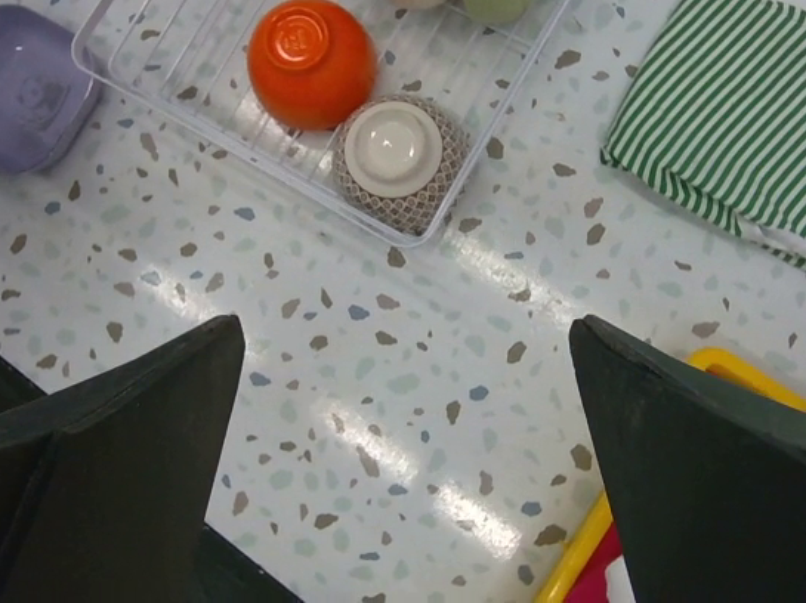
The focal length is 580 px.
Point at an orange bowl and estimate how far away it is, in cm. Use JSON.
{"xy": [311, 55], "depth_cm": 44.5}
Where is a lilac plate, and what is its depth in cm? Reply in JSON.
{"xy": [11, 55], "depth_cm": 56.1}
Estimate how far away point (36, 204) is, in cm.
54.0
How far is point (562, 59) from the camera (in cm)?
51.0
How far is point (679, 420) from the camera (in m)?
0.09
